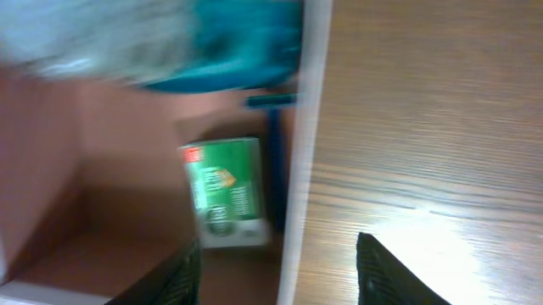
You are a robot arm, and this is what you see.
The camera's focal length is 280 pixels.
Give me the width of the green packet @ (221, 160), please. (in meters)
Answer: roughly 0.053 m
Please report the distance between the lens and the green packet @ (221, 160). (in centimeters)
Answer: roughly 20.4 cm
